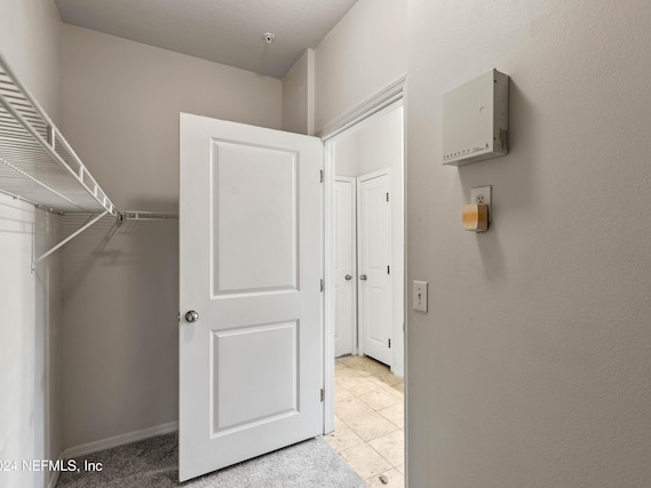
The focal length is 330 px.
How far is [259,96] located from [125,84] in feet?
2.83

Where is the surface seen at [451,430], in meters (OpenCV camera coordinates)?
(0.45, 0.67, 1.16)

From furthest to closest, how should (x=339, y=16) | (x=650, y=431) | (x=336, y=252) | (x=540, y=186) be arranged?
(x=336, y=252) → (x=339, y=16) → (x=540, y=186) → (x=650, y=431)

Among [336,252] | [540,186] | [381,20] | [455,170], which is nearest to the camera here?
[540,186]

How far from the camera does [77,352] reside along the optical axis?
205 cm

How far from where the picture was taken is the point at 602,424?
0.76m

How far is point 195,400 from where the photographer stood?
1808 mm

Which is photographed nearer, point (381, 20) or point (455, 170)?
point (455, 170)

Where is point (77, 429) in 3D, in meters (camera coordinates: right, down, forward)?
(-1.47, 1.10, 2.05)

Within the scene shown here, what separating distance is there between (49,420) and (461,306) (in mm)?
2078

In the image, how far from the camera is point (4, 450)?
1.19m

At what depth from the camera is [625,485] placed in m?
0.73

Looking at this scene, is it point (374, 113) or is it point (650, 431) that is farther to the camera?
point (374, 113)

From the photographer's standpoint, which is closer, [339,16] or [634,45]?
[634,45]

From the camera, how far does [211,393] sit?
185 centimetres

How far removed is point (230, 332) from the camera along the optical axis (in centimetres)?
190

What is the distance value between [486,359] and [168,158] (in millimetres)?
2203

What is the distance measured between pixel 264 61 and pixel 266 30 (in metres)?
0.35

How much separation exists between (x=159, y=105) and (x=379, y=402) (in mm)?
2704

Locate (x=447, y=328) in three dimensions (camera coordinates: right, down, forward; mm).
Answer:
(444, 306, 1172)

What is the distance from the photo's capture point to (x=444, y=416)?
118cm

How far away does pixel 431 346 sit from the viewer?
1242 mm

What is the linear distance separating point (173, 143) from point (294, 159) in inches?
34.1
